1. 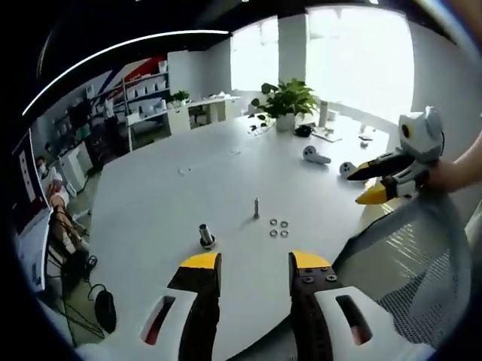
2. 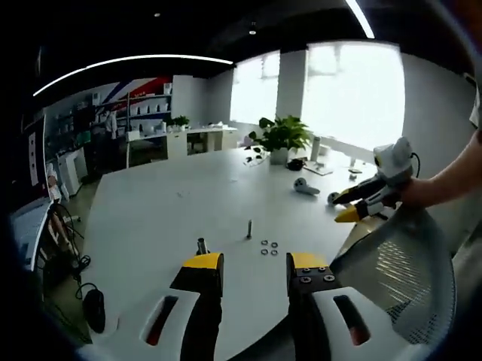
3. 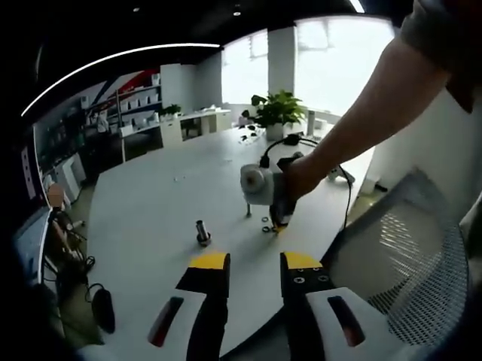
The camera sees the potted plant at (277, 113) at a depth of 91 cm.
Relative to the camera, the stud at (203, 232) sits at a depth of 32 cm.
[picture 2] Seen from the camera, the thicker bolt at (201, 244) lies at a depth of 31 cm.
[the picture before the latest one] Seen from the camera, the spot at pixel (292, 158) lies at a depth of 115 cm.
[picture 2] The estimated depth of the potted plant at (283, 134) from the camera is 97 cm.
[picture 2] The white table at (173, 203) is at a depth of 54 cm.
